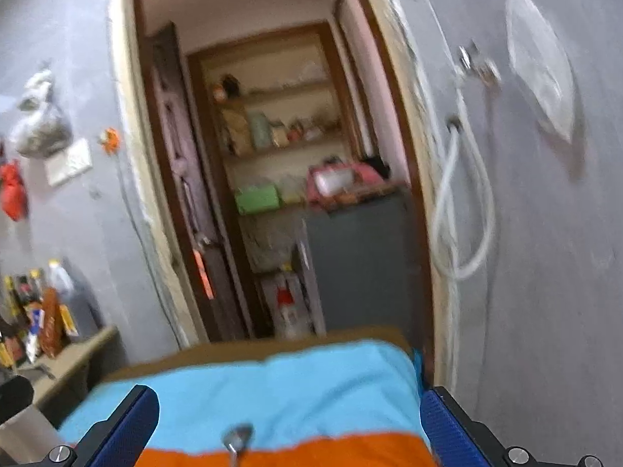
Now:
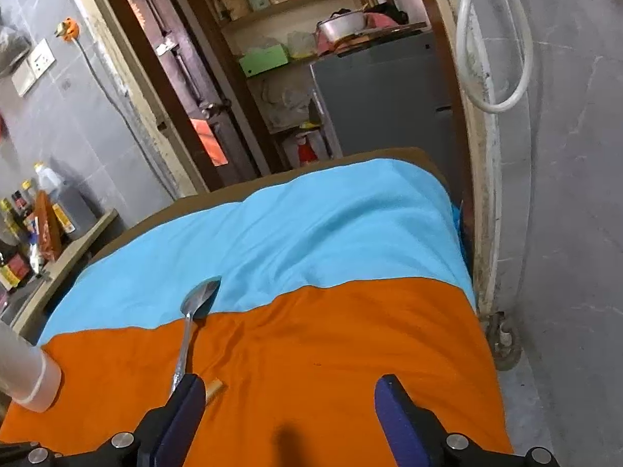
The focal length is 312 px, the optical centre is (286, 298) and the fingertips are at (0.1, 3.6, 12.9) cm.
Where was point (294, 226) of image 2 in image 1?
[308, 390]
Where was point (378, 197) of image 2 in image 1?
[367, 373]
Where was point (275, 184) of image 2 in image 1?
[288, 350]
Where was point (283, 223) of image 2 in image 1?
[299, 387]
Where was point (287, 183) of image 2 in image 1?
[298, 352]
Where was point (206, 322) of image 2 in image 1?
[245, 455]
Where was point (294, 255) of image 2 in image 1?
[310, 412]
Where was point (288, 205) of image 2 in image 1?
[303, 373]
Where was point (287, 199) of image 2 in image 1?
[302, 368]
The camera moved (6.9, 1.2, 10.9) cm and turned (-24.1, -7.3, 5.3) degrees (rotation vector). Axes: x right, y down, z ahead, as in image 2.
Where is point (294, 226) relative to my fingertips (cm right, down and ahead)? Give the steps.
Same point in image 1: (308, 390)
Lens distortion: small
With the camera's turn undone = (308, 390) rotated by (24.1, 7.3, -5.3) degrees = (350, 252)
Shift in x = 350 - 294 = 56 px
Pixels from centre = 350 - 286 = 64 px
Depth = (focal length * move right - pixels from centre * move ahead) / shift = (312 * 6.9 - 64 * 10.9) / 56 = (2152.8 - 697.6) / 56 = 1455.2 / 56 = 26.0 cm
Right of the camera = (x - centre x) * depth / focal length = (294 - 286) * 26.0 / 312 = 0.7 cm
Down from the camera = (y - centre y) * depth / focal length = (226 - 298) * 26.0 / 312 = -6.0 cm
Offset = (right, down, depth) - fingertips = (0.7, -6.0, 26.0) - (0.1, 3.6, 12.9) = (0.6, -9.6, 13.1) cm
Would closing now pinch that exact spot? no
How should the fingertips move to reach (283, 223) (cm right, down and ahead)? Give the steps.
Same point in image 1: (299, 387)
Lens distortion: small
With the camera's turn undone = (299, 387) rotated by (24.1, 7.3, -5.3) degrees = (341, 250)
Shift in x = 341 - 283 = 58 px
Pixels from centre = 341 - 286 = 55 px
Depth = (focal length * move right - pixels from centre * move ahead) / shift = (312 * 6.9 - 55 * 10.9) / 58 = (2152.8 - 599.5) / 58 = 1553.3 / 58 = 26.8 cm
Right of the camera = (x - centre x) * depth / focal length = (283 - 286) * 26.8 / 312 = -0.3 cm
Down from the camera = (y - centre y) * depth / focal length = (223 - 298) * 26.8 / 312 = -6.4 cm
Offset = (right, down, depth) - fingertips = (-0.3, -6.4, 26.8) - (0.1, 3.6, 12.9) = (-0.4, -10.0, 13.9) cm
Would closing now pinch that exact spot? no
